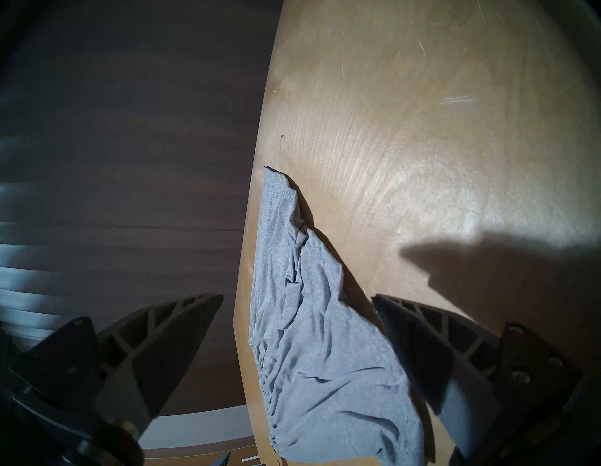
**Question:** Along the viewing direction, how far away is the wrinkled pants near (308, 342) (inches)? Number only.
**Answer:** 10.3

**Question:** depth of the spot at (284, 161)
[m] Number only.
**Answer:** 0.359

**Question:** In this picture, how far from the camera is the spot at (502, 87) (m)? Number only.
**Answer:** 0.086

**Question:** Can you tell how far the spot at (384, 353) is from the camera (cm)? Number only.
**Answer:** 15.8

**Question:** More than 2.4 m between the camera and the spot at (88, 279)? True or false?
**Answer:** false

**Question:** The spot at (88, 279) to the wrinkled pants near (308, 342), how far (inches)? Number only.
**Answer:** 60.8

